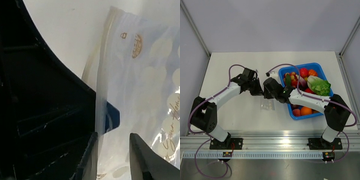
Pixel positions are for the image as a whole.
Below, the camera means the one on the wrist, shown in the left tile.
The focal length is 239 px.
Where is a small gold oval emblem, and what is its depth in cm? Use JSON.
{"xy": [136, 39], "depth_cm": 26.0}
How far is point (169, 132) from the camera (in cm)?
25.5
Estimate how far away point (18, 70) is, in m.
0.108
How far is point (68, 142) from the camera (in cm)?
14.1
